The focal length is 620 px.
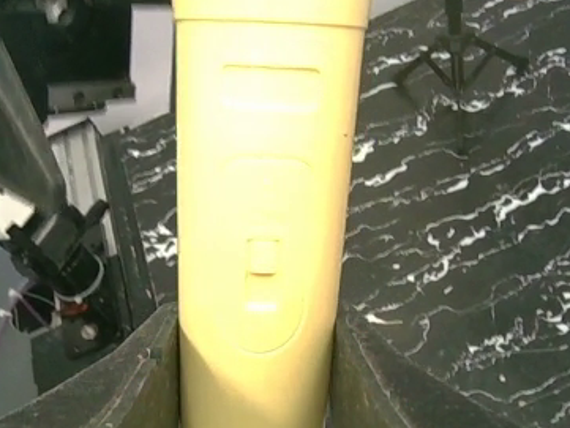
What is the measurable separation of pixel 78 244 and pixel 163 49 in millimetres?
350

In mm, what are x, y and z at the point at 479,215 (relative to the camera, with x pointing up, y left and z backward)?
(-2, -205, -662)

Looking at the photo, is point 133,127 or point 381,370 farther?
point 133,127

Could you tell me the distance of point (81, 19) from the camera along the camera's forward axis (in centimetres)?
26.6

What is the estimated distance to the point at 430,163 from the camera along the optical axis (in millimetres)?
723

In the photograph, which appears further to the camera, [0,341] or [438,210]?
[0,341]

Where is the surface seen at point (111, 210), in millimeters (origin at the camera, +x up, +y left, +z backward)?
(4, 231, -818)

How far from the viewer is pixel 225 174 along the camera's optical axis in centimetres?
10.8

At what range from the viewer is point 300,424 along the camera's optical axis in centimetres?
12.4

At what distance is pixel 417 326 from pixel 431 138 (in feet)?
0.821

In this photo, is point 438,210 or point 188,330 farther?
point 438,210

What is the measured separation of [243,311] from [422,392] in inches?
1.50

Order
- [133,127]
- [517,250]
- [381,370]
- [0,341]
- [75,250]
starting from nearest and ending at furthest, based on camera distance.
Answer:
[381,370], [517,250], [75,250], [0,341], [133,127]

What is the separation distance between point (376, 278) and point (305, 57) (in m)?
0.559

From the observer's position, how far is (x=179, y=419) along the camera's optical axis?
124 millimetres

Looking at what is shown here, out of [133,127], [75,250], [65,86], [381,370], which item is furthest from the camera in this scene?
[133,127]

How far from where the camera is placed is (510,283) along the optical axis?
1.978ft

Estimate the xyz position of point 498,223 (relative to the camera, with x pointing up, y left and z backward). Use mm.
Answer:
(-10, -221, -649)

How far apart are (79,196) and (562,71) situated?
0.645 metres

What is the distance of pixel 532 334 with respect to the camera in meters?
0.567

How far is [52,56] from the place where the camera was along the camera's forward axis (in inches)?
10.27

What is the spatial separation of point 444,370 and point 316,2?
0.519 metres

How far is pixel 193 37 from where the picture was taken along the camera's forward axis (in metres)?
0.105
